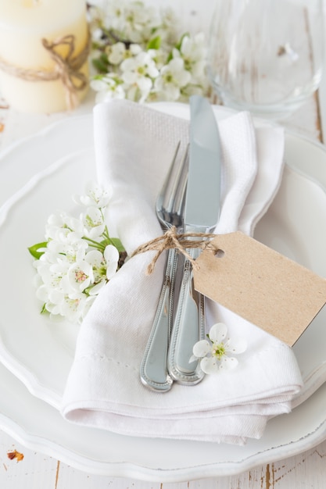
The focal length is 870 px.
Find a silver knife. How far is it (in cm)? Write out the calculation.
Position in the image: (196, 224)
Edge pixels: (184, 383), (208, 102)
Apparent size = √((208 - 184)² + (383 - 102)²) = 282 px
Real size ≈ 20.8 cm
Depth = focal length · real size / apparent size = 870 · 20.8 / 282 = 64.2 cm
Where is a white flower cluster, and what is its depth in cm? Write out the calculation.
Position in the image: (76, 258)
Edge pixels: (57, 315), (98, 187)
Apparent size = √((98 - 57)² + (315 - 187)²) = 134 px
Real size ≈ 9.5 cm
Depth = focal length · real size / apparent size = 870 · 9.5 / 134 = 61.7 cm
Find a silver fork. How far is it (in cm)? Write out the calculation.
Position in the image: (166, 300)
Edge pixels: (154, 389), (177, 145)
Apparent size = √((177 - 154)² + (389 - 145)²) = 245 px
Real size ≈ 16.9 cm
Depth = focal length · real size / apparent size = 870 · 16.9 / 245 = 60.0 cm
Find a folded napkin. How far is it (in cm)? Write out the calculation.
Position in the image: (139, 293)
Edge pixels: (174, 117), (174, 438)
Apparent size = 438 - 117 = 321 px
Real size ≈ 21.4 cm
Depth = focal length · real size / apparent size = 870 · 21.4 / 321 = 58.0 cm
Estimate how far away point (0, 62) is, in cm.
80.5
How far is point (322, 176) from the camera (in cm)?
72.2
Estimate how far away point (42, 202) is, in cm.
69.2
